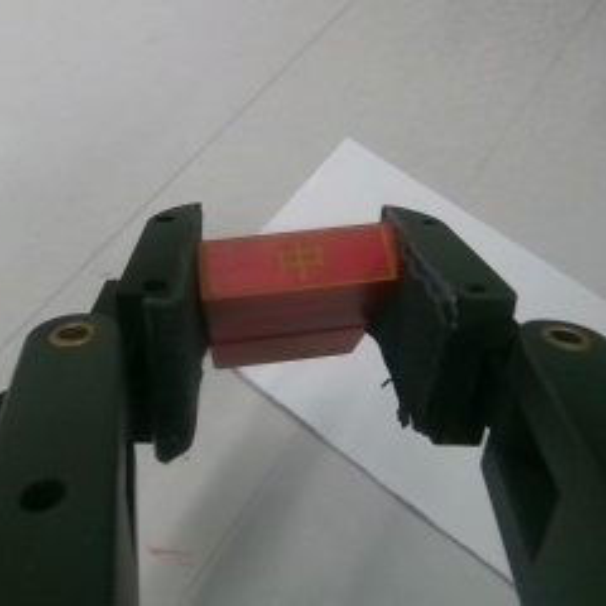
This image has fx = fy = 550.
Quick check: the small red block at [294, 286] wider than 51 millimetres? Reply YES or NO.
NO
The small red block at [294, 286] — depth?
Approximately 96 millimetres
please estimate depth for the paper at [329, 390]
Approximately 178 millimetres
